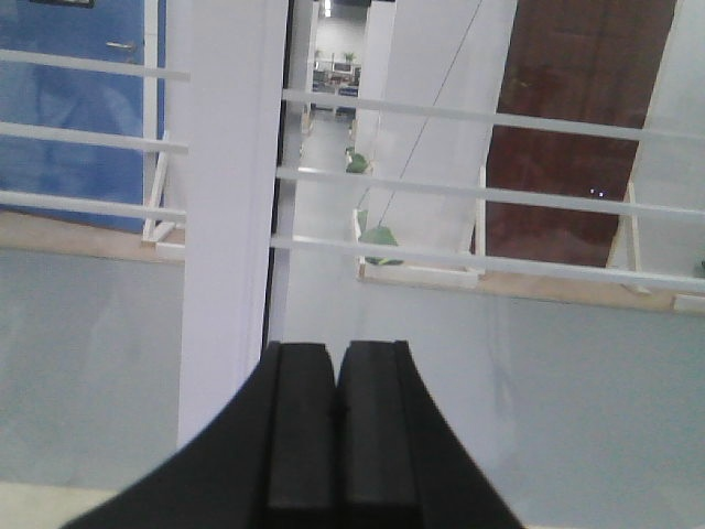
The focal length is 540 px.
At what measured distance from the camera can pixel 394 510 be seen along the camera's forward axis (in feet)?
0.234

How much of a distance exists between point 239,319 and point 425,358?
0.623ft

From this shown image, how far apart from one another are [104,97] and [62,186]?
9.2cm

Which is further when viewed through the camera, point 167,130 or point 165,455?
point 165,455

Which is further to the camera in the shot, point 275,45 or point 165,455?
point 165,455

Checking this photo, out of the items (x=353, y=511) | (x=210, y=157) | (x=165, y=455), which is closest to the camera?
(x=353, y=511)

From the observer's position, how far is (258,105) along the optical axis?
0.459 m

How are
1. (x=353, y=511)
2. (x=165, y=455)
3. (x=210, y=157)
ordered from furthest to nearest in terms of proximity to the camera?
1. (x=165, y=455)
2. (x=210, y=157)
3. (x=353, y=511)

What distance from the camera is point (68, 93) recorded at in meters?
0.516

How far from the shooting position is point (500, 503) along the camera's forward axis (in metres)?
0.081

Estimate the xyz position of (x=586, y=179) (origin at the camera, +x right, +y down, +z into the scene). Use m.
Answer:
(0.219, -0.054, 0.492)

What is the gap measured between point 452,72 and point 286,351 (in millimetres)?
436

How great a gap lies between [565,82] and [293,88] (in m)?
0.297

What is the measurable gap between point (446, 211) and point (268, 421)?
0.430 m

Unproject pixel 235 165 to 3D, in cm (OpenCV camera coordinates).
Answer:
(-9.2, -6.3, 47.0)

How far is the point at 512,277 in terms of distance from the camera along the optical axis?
1.713ft

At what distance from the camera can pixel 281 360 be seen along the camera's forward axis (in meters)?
0.104

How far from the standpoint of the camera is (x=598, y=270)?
0.518 m

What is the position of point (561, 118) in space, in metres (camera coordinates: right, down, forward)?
(0.189, -0.104, 0.474)

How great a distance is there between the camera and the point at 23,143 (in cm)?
50.9

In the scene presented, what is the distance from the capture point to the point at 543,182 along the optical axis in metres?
0.492
